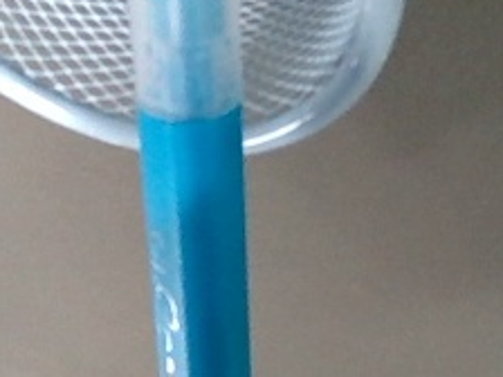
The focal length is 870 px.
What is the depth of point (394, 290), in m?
0.356
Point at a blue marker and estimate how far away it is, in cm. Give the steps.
Pixel: (194, 295)
Endpoints: (146, 229), (245, 221)
Apparent span = √((245 - 146)² + (229 - 221)²) = 99 px
Physical span ≈ 1.5 cm
Depth = focal length · physical span / apparent span = 870 · 1.5 / 99 = 13.2 cm
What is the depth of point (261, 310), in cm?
40.6
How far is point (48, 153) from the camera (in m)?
0.355
